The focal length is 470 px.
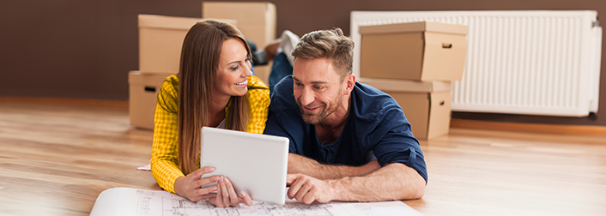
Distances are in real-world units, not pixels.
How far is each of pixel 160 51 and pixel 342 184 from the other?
64.2 inches

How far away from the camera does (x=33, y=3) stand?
3.71 meters

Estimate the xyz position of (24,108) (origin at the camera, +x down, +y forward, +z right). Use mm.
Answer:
(3, 3351, -2020)

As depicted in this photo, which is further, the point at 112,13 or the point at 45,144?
the point at 112,13

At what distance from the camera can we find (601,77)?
278cm

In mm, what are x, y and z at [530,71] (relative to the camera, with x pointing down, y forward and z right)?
(-216, 2809, 1346)

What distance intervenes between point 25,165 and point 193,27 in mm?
873

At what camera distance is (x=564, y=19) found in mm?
2719

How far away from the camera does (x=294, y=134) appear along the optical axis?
1294 mm

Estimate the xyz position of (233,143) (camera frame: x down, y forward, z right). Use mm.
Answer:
(74, 972, -146)

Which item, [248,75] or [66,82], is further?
[66,82]

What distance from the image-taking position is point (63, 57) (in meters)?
3.73

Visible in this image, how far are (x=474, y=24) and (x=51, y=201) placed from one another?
2.49 metres

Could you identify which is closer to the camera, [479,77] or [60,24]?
[479,77]

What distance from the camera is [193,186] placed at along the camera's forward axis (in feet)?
3.41

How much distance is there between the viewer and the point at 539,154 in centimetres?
202

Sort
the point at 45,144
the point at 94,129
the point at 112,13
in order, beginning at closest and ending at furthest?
the point at 45,144, the point at 94,129, the point at 112,13

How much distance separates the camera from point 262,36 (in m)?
2.99

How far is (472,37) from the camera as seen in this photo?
2873 millimetres

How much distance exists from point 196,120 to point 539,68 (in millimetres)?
2316

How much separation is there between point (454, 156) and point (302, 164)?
937 millimetres

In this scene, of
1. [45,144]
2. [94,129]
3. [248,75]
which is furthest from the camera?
[94,129]

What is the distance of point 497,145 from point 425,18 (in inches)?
39.7
